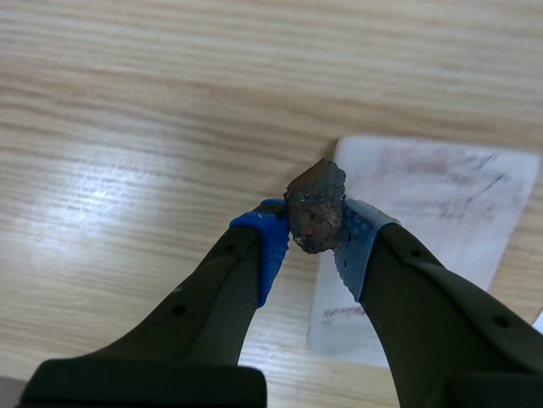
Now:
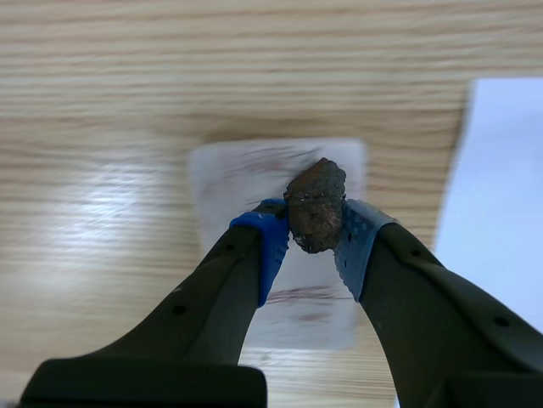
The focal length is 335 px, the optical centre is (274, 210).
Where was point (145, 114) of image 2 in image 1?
[291, 92]
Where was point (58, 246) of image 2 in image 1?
[140, 224]
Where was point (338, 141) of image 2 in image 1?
[507, 152]
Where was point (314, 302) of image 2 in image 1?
hidden
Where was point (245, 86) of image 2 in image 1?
[415, 78]
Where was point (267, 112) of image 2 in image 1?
[429, 110]
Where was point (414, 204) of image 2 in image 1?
out of view
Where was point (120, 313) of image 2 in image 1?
hidden
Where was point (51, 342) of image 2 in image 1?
[98, 326]
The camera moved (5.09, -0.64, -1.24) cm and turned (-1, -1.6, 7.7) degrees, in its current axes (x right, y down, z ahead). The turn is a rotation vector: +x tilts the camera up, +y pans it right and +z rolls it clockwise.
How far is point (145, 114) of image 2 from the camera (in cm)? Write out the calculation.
Same point in image 1: (291, 92)
Lens distortion: small
Without the rotation = (291, 92) rotated by (1, 1.6, -7.7) degrees = (284, 83)
Parallax in x = 284 - 145 = 139 px
Pixels from centre = 284 - 274 = 10 px
Depth = (focal length * move right - pixels from centre * move ahead) / parallax = (335 * 5.09 - 10 * (-1.24)) / 139 = (1705.15 - (-12.4)) / 139 = 1717.55 / 139 = 12.4 cm
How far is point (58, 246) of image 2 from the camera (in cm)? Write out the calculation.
Same point in image 1: (140, 224)
Lens distortion: small
Without the rotation = (140, 224) rotated by (1, 1.6, -7.7) degrees = (153, 235)
Parallax in x = 153 - 58 = 95 px
Pixels from centre = 153 - 274 = -121 px
Depth = (focal length * move right - pixels from centre * move ahead) / parallax = (335 * 5.09 - (-121) * (-1.24)) / 95 = (1705.15 - 150.04) / 95 = 1555.11 / 95 = 16.4 cm
